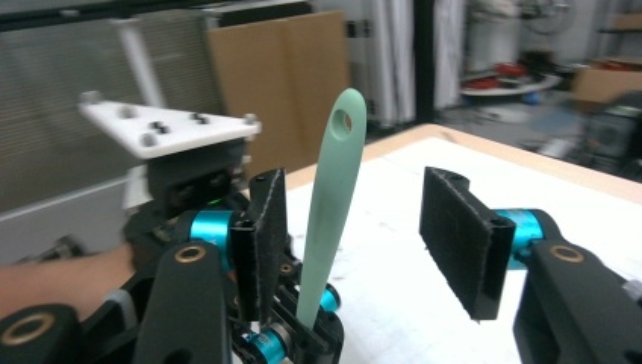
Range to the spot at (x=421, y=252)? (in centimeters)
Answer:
About 38 cm.
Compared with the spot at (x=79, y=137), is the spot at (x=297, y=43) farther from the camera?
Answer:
No.
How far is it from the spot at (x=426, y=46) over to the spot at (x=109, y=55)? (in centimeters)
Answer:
About 191 cm.
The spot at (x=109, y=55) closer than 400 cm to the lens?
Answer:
Yes.
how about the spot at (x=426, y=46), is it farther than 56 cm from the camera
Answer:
Yes.
